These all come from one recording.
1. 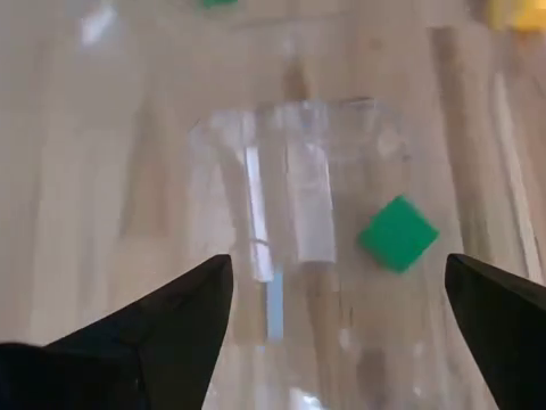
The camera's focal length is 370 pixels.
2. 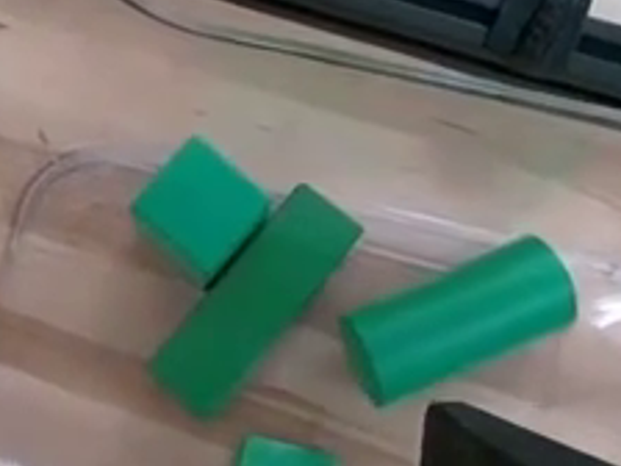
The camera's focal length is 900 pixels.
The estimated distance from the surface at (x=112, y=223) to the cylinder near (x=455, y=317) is 11.1cm.
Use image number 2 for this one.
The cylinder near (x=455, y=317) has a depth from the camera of 27.0cm.
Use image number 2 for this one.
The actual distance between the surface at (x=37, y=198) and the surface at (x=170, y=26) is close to 7.5cm.
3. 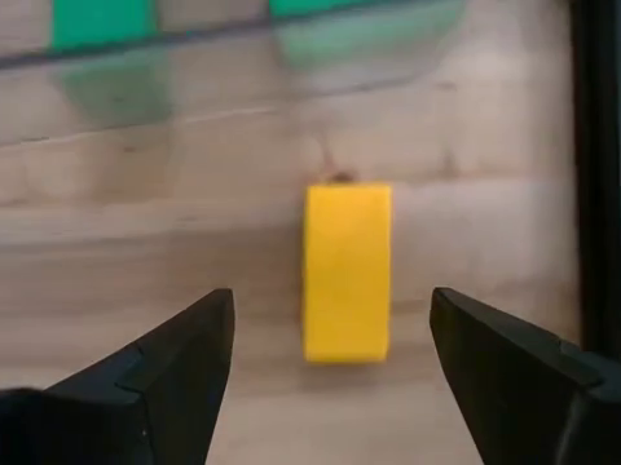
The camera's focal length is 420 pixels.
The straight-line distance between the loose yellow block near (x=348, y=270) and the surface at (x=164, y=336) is 7.8cm.
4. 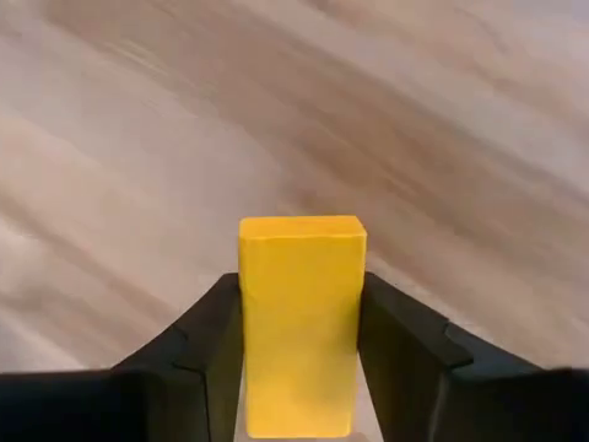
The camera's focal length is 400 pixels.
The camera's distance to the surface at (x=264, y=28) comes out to 12.5cm.
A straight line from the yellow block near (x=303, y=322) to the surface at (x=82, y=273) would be 11.5cm long.
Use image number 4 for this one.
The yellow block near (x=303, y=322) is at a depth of 9.4cm.
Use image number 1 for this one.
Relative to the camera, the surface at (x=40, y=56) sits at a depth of 26.7cm.
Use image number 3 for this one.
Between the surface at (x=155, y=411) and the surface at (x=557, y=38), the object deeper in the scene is the surface at (x=557, y=38).
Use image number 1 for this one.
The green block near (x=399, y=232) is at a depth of 18.5cm.
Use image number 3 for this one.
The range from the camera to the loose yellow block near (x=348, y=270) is 14.3cm.
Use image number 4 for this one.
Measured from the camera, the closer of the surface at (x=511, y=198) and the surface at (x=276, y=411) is the surface at (x=276, y=411).
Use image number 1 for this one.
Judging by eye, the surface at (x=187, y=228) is 23.2cm from the camera.
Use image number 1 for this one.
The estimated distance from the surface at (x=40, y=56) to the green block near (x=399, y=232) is 26.4cm.
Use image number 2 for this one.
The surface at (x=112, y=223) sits 29.1cm from the camera.
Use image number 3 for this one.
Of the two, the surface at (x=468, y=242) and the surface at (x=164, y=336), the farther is the surface at (x=468, y=242).
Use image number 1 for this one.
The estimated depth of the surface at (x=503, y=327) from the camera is 7.5cm.
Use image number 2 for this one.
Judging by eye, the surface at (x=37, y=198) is 29.0cm from the camera.
